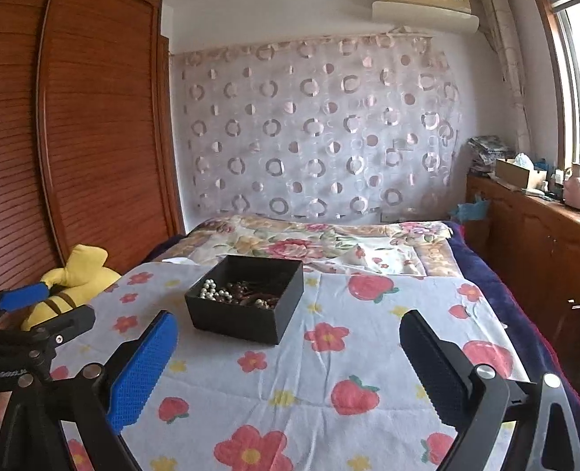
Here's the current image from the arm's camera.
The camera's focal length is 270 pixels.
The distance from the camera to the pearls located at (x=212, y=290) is 389 millimeters.
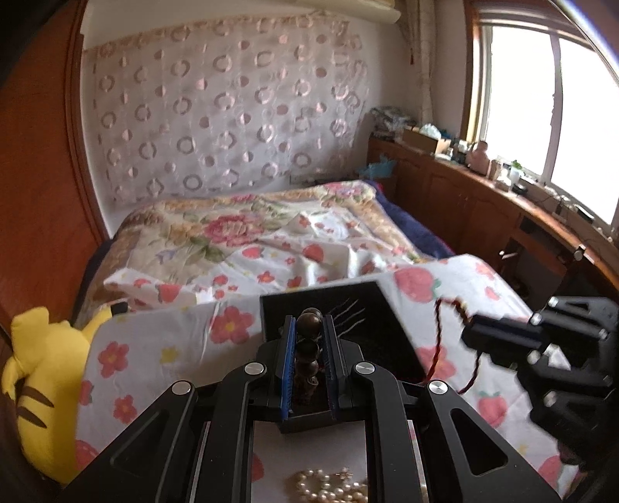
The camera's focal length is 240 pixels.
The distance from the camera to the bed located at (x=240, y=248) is 851 millimeters.
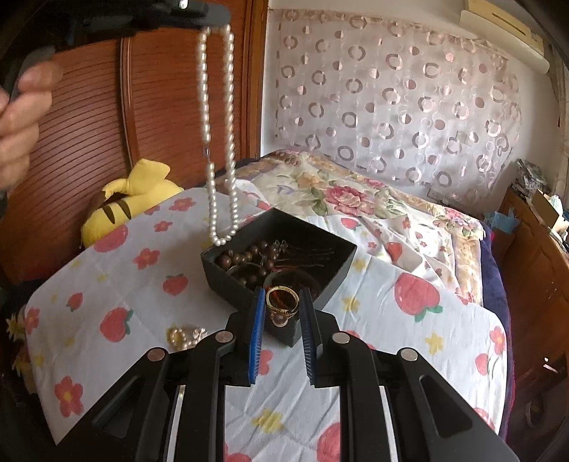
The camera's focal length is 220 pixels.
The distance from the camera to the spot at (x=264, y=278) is 257 millimeters.
